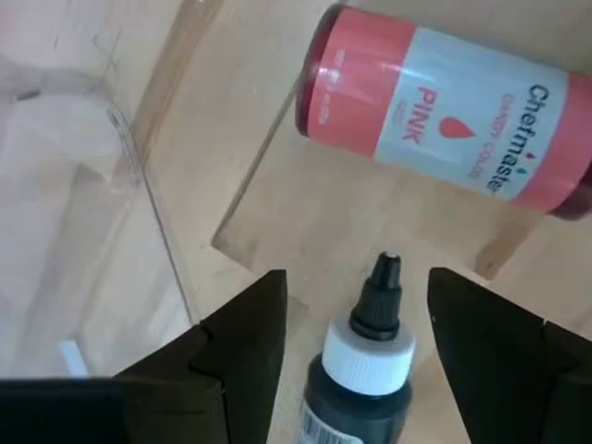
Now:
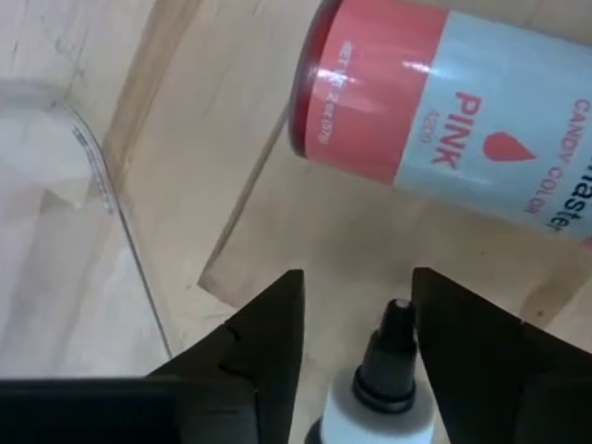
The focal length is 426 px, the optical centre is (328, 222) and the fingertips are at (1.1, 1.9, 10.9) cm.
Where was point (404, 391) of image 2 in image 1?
[391, 323]
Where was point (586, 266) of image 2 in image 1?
[520, 223]
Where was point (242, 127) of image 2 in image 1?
[251, 113]
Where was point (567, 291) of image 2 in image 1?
[509, 245]
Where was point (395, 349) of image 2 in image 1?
[384, 289]
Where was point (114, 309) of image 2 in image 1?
[139, 268]
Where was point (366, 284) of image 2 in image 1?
[354, 239]
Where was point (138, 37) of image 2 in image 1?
[164, 36]
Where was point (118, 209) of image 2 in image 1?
[144, 180]
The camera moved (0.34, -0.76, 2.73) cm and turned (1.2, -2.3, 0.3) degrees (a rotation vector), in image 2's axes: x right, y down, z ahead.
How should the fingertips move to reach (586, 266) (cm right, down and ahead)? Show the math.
Match in image 1: (520, 223)
Lens distortion: small
With the camera's turn undone = (520, 223) rotated by (-1.2, 2.3, -0.3) degrees = (541, 231)
Disparity in x = 541 − 586 = -45 px
Pixels from centre = 541 − 328 = 213 px
Depth = (focal length × move right − pixels from centre × move ahead) ÷ disparity = (426 × 0.34 − 213 × 2.73) ÷ (-45) = (144.84 − 581.49) ÷ (-45) = -436.65 ÷ (-45) = 9.7 cm
Right of the camera = (x − centre x) × depth ÷ focal length = (586 − 328) × 9.7 ÷ 426 = 5.9 cm
Down from the camera = (y − centre y) × depth ÷ focal length = (266 − 222) × 9.7 ÷ 426 = 1.0 cm
Offset = (right, down, depth) − fingertips = (5.9, 1.0, 9.7) − (1.1, 1.9, 10.9) = (4.8, -0.9, -1.2) cm
Is that point where the fingertips would close? maybe
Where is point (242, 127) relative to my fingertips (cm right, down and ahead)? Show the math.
Match in image 1: (251, 113)
Lens distortion: small
With the camera's turn undone = (251, 113) rotated by (-1.2, 2.3, -0.3) degrees = (268, 123)
Disparity in x = 268 − 242 = 26 px
Pixels from centre = 268 − 328 = -60 px
Depth = (focal length × move right − pixels from centre × move ahead) ÷ disparity = (426 × 0.34 − (-60) × 2.73) ÷ 26 = (144.84 − (-163.8)) ÷ 26 = 308.64 ÷ 26 = 11.9 cm
Right of the camera = (x − centre x) × depth ÷ focal length = (242 − 328) × 11.9 ÷ 426 = -2.4 cm
Down from the camera = (y − centre y) × depth ÷ focal length = (127 − 222) × 11.9 ÷ 426 = -2.7 cm
Offset = (right, down, depth) − fingertips = (-2.4, -2.7, 11.9) − (1.1, 1.9, 10.9) = (-3.5, -4.6, 1.0) cm
Is that point where the fingertips would close? no
